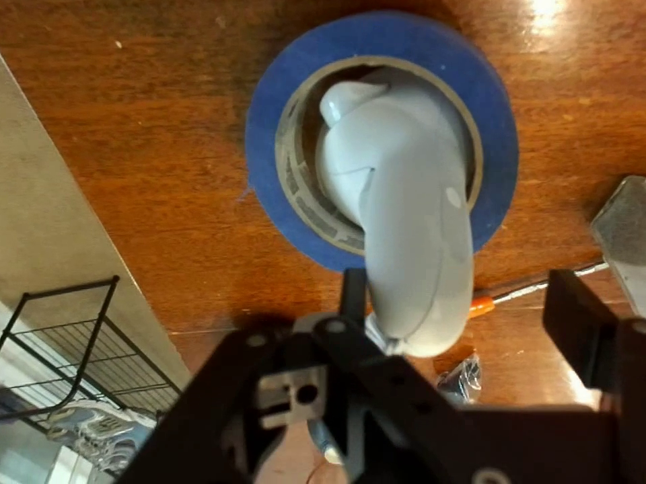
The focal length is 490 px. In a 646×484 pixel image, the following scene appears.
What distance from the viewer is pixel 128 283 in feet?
4.783

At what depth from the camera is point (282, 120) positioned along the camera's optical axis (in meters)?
0.190

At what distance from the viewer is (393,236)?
0.522 ft

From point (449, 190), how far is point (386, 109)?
0.125 ft

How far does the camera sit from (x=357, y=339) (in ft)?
0.382

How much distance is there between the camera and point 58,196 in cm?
123.6

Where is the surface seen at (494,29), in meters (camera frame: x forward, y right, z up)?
(0.202, 0.072, 0.089)

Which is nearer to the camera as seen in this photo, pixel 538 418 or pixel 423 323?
pixel 538 418

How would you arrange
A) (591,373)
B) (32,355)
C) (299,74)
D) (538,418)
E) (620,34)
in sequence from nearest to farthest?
(538,418) → (591,373) → (299,74) → (620,34) → (32,355)

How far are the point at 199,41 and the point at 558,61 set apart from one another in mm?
154

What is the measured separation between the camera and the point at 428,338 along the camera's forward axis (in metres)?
0.152

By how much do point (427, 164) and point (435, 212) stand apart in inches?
0.76

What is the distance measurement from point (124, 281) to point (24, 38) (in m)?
1.335

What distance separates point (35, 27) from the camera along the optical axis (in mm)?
205

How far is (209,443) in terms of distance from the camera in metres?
0.086

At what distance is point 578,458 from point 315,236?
5.82 inches

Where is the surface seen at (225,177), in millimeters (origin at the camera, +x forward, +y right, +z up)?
(256, -49, 33)

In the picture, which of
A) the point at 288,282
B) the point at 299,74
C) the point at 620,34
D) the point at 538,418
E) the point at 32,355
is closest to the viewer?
the point at 538,418

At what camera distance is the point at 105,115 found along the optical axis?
0.762ft

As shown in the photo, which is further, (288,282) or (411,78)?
(288,282)

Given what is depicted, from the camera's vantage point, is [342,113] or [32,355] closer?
[342,113]

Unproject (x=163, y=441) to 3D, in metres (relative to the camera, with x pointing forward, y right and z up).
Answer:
(0.087, -0.027, -0.034)

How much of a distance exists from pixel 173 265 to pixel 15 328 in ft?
4.893
